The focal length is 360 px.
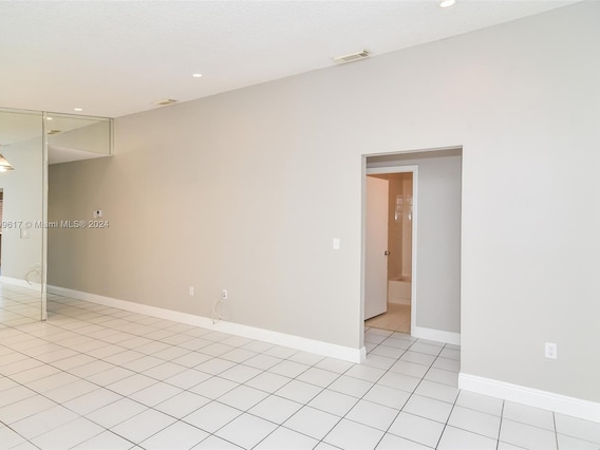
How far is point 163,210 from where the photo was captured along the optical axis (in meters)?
5.37

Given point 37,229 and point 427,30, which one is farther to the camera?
point 37,229

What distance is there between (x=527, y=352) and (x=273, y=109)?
3529 millimetres

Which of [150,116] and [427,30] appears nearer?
[427,30]

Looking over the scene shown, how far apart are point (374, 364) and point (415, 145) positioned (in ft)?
7.32

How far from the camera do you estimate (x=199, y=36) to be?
3.15 m

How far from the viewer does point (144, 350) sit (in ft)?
13.5

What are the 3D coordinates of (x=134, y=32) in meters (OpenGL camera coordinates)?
(-1.40, 1.63, -3.09)

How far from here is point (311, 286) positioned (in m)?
4.02

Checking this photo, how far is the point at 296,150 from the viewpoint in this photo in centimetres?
411

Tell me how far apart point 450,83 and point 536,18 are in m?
0.75

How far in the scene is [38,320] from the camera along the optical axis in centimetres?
536

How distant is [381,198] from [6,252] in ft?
18.4

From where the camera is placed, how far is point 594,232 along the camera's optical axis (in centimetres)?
258

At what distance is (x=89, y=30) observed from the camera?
3.07 m

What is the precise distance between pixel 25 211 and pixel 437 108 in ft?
18.9

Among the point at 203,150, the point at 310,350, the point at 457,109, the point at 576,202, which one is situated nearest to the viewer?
the point at 576,202

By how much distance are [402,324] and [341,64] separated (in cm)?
353

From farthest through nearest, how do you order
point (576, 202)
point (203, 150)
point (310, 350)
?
point (203, 150)
point (310, 350)
point (576, 202)

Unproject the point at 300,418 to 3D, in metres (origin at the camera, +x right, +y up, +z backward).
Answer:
(0.01, -1.44, -2.67)

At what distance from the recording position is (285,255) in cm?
420

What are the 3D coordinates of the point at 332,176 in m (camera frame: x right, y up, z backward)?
(0.35, 0.52, -3.86)
